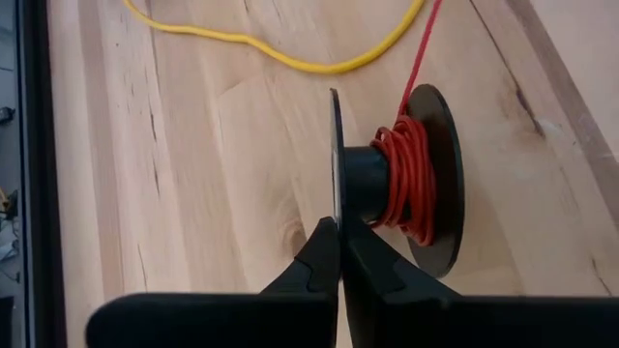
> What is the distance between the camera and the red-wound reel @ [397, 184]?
approximately 0.107 metres
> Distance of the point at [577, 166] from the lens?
approximately 0.119 metres
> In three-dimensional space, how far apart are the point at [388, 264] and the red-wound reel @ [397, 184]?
approximately 0.043 metres
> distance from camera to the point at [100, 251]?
approximately 0.240 metres
